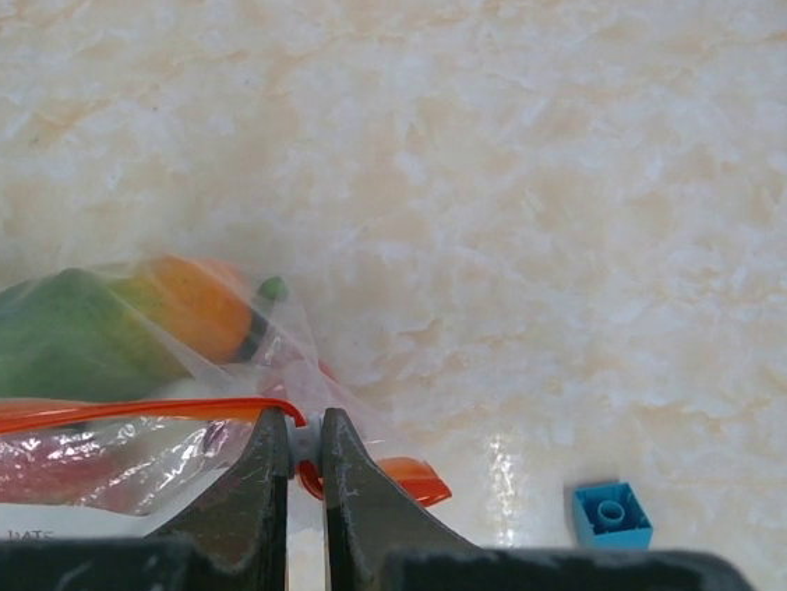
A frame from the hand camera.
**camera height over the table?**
It's 370mm up.

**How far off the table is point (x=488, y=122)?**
Its height is 0mm.

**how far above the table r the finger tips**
I'd estimate 220mm.

